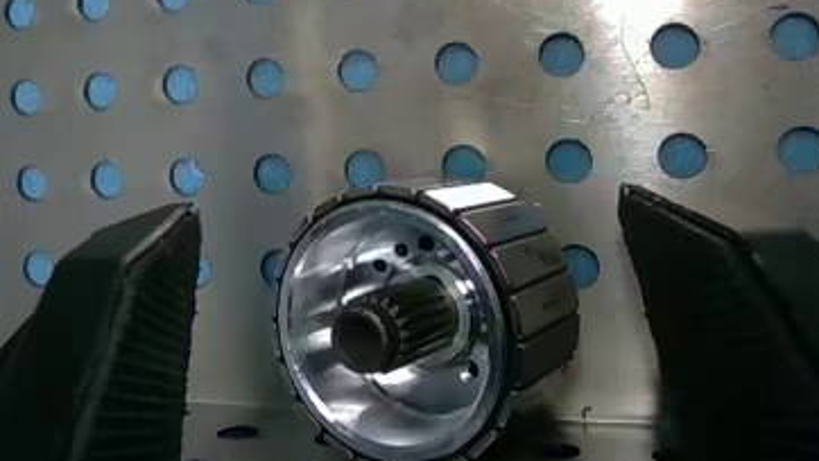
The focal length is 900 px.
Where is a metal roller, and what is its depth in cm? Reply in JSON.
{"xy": [424, 322], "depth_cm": 11.2}
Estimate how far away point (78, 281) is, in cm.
8.4
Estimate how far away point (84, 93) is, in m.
0.160
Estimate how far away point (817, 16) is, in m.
0.120
